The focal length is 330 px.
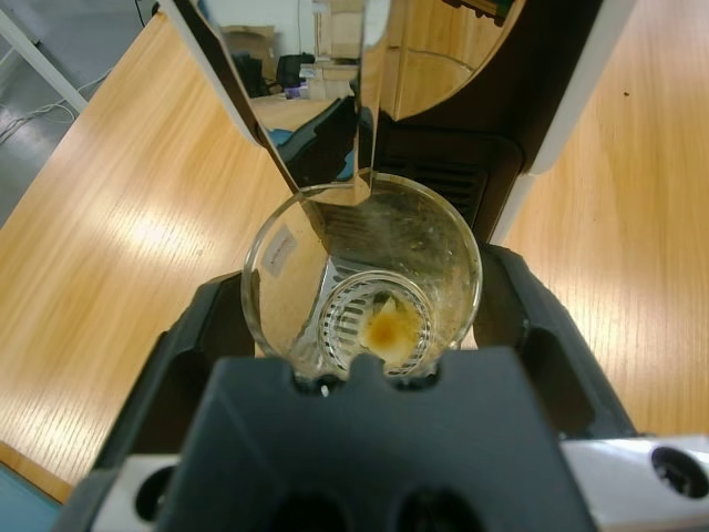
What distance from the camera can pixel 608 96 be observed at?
24.0cm

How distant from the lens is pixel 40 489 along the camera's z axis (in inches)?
7.80

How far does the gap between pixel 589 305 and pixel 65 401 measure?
339mm

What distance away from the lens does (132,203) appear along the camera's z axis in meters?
0.273

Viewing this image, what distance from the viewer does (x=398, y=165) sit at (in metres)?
0.102

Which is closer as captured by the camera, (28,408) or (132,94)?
(28,408)

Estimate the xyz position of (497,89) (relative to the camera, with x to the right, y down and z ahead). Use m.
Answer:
(0.030, -0.044, 0.073)

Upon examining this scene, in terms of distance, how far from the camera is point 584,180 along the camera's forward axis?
219mm

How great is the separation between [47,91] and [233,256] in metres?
2.471

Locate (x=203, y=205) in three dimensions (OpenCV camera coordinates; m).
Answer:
(-0.126, -0.065, 0.261)

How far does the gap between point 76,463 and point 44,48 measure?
9.785 ft

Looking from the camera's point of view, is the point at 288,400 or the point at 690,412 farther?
the point at 690,412

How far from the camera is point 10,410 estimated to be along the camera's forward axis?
0.725 feet

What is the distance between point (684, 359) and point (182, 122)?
408mm

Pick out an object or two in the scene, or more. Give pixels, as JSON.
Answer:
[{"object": "glass cup", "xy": [363, 254]}]

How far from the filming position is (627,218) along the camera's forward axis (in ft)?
0.671

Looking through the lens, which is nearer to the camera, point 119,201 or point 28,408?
point 28,408

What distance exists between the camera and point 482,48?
0.212 feet
